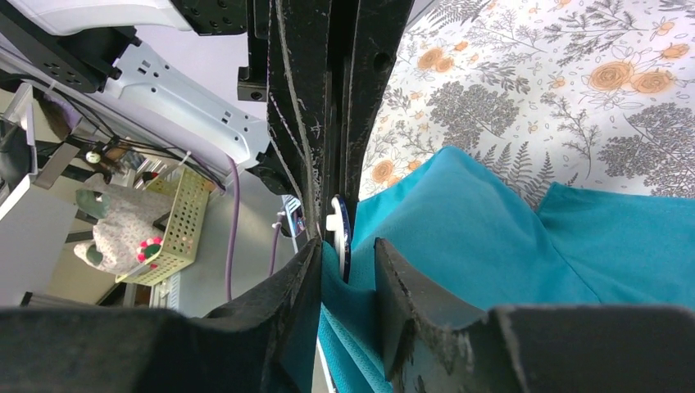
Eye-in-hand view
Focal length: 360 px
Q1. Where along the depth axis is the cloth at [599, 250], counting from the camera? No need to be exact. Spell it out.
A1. Three hundred twenty-one millimetres

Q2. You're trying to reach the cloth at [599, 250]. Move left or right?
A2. Right

